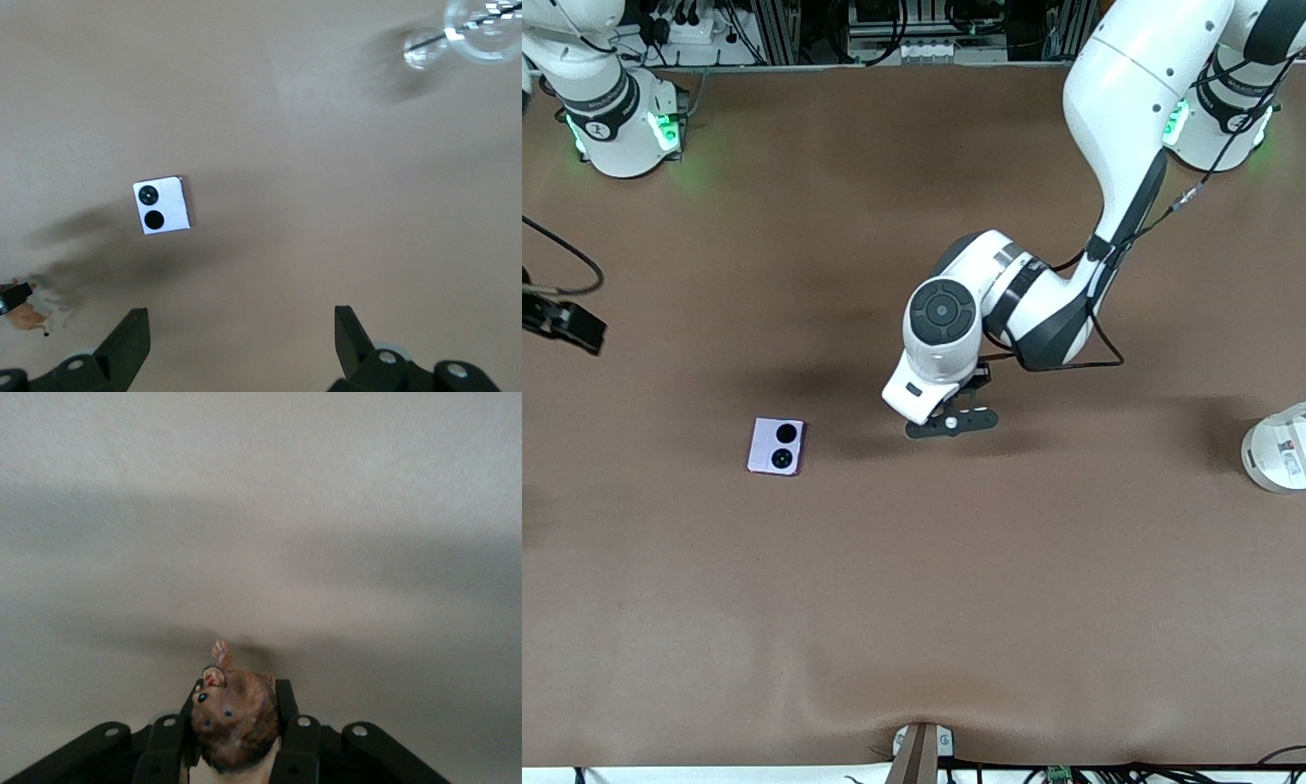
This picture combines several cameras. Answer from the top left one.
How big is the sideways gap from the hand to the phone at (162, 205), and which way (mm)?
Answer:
left 141 mm
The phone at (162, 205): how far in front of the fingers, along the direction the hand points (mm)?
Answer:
325 mm
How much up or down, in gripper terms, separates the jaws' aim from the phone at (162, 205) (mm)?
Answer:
up 10 mm
